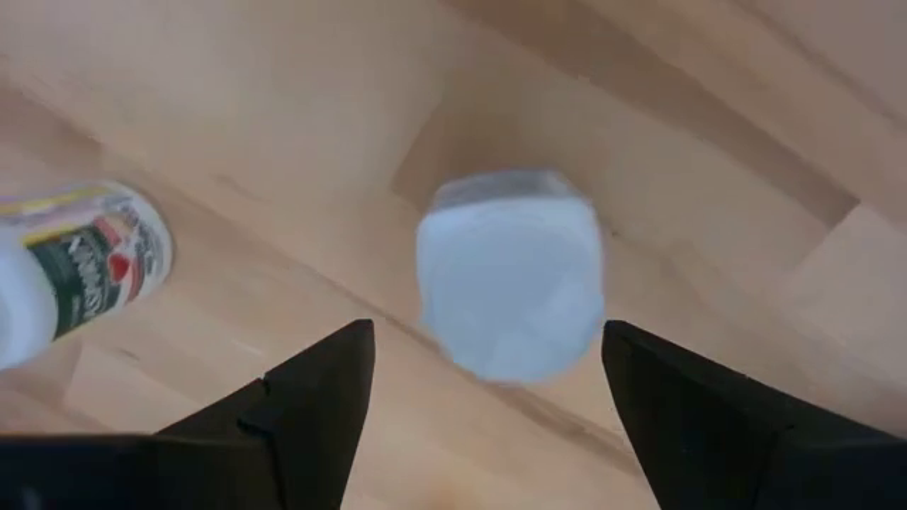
(1) With depth held fixed, what translation aligns the gripper with the pale white-capped bottle at (510, 276)? Answer in metres.
Solution: Move the gripper 0.003 m right and 0.017 m up.
